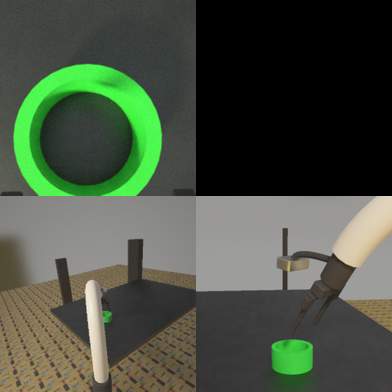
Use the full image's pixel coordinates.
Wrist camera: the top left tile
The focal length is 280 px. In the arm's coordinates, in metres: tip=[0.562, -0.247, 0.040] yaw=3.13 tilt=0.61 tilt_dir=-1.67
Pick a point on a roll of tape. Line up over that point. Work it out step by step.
Roll of tape: pixel (108, 87)
Spot straight below the gripper: (89, 174)
Gap right in the image ≈ 0.014 m
Gap up in the image ≈ 0.064 m
Image right, in the arm's axes = (cos(yaw), sin(yaw)) = (cos(3.13), sin(3.13)) = (-1.000, 0.012)
Image up, in the arm's axes = (-sin(yaw), cos(yaw)) = (-0.012, -1.000)
Move = gap right * image right + gap up * image up = 0.014 * (-1.000, 0.012) + 0.064 * (-0.012, -1.000) = (-0.015, -0.064) m
Goal = tip + move = (0.562, -0.247) + (-0.015, -0.064) = (0.547, -0.311) m
Distance to move = sqrt((-0.015)^2 + (-0.064)^2) = 0.066 m
Lined up already (within 0.02 m)? 0.066 >= 0.02, so no
